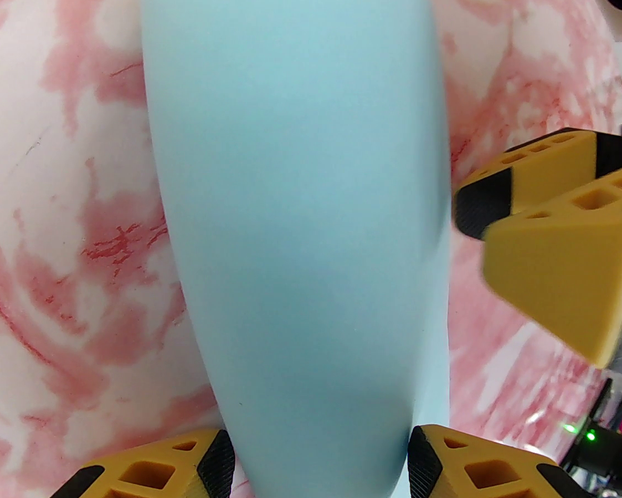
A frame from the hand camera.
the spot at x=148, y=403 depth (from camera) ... 3.1 inches
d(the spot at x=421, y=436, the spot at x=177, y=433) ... 2.5 inches
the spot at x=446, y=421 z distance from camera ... 5.4 inches
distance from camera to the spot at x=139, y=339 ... 3.1 inches
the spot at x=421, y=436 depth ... 3.2 inches
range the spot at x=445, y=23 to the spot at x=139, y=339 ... 5.7 inches
